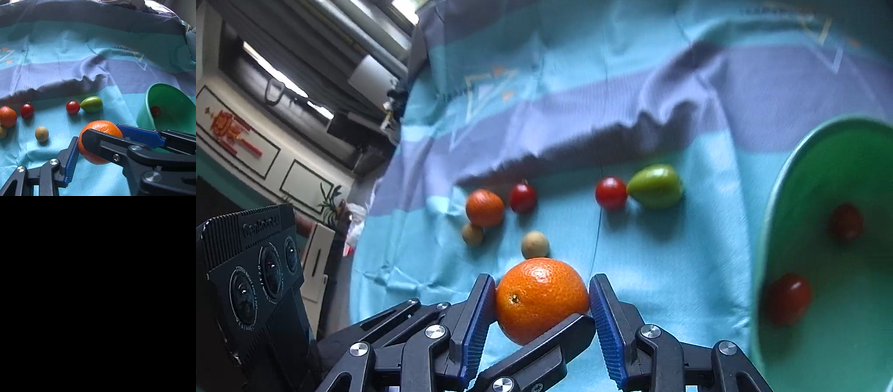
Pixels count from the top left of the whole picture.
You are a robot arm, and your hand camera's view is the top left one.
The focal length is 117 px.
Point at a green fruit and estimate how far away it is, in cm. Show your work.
Position in the image: (91, 104)
Endpoints: (80, 106), (102, 102)
Size in the image = √((102 - 80)² + (106 - 102)²) = 22 px
True size ≈ 4.5 cm
Depth = focal length · true size / size in the image = 117 · 4.5 / 22 = 23.9 cm
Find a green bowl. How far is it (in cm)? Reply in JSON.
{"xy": [176, 100], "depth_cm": 27.5}
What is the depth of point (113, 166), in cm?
18.7
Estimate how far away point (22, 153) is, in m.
0.154
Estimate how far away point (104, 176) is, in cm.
17.3
